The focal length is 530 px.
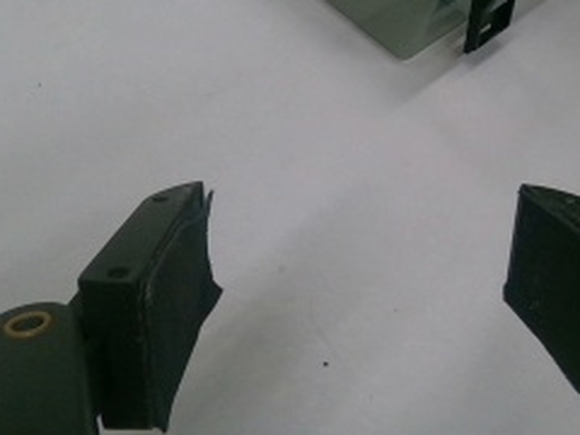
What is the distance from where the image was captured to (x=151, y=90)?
175 millimetres

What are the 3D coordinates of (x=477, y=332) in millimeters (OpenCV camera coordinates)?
(54, 33, 150)

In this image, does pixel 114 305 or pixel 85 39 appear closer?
pixel 114 305

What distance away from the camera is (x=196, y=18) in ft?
0.637

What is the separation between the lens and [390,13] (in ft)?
0.615

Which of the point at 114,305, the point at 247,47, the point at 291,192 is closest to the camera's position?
the point at 114,305

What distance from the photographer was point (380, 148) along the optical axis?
0.178m

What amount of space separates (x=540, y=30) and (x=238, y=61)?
13.5 cm

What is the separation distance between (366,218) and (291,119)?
1.71 inches

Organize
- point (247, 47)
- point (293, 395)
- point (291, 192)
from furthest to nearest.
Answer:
point (247, 47) → point (291, 192) → point (293, 395)

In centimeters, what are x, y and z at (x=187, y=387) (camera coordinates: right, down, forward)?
(-2.5, 4.2, 13.2)

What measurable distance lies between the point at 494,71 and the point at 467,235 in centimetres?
7.9

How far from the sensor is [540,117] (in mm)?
197

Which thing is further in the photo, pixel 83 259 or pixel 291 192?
pixel 291 192

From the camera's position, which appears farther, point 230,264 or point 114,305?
point 230,264

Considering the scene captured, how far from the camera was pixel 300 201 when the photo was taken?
16.3 cm

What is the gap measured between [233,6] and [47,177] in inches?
3.80

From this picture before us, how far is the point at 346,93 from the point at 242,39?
0.043m

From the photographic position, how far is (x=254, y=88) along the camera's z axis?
0.598 feet

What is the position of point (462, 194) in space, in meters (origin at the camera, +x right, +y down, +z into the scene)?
(0.058, -0.008, 0.174)

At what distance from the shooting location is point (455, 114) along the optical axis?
0.191m

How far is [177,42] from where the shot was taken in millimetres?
187
